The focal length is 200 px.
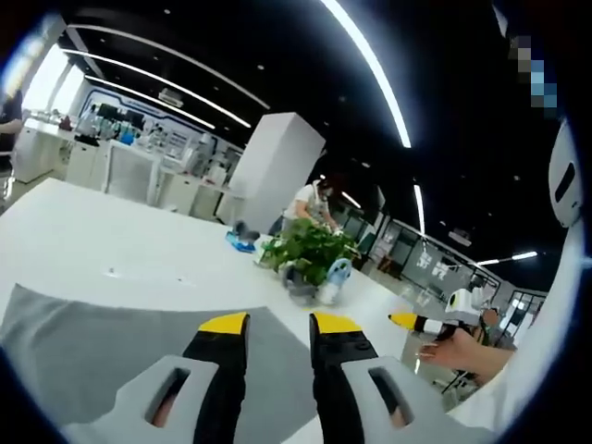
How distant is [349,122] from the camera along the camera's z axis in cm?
296.4

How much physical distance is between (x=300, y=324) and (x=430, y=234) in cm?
608.4

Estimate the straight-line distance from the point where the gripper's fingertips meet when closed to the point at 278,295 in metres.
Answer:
0.59

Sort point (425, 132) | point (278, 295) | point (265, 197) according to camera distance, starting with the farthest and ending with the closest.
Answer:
point (265, 197)
point (425, 132)
point (278, 295)

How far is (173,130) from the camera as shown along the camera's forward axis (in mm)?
5035

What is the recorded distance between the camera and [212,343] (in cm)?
7.3

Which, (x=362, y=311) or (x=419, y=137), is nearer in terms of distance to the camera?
(x=362, y=311)

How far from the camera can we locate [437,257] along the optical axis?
457.9 cm

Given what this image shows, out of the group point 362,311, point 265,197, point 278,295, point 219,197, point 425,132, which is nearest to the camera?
point 278,295

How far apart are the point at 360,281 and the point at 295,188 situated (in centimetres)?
281.6

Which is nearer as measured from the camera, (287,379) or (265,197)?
(287,379)

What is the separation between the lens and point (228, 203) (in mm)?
3877

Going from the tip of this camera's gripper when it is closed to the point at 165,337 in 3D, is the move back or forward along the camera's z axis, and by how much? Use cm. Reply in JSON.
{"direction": "forward", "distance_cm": 15.1}

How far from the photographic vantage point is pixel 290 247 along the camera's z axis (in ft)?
2.64

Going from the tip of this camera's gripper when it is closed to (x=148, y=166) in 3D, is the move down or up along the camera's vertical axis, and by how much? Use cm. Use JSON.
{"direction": "up", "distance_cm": 36.6}

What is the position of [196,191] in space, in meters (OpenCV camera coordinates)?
(-1.280, -0.469, 2.561)

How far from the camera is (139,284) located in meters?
0.36

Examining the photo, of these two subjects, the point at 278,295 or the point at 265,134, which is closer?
the point at 278,295

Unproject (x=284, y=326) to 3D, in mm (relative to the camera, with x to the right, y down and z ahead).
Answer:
(-6, 292, 510)

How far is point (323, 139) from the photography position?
3.92 meters

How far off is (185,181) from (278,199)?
184.5 centimetres

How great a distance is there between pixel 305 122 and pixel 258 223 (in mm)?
2199

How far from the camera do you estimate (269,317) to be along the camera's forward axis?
52.3 cm

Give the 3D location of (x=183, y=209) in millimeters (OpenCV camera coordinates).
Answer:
(-1485, -223, 2553)

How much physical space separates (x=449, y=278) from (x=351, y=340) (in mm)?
6441

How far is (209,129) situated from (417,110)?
20.191 feet

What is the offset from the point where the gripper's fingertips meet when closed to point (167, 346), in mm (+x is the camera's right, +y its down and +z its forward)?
(-215, 172, 135)
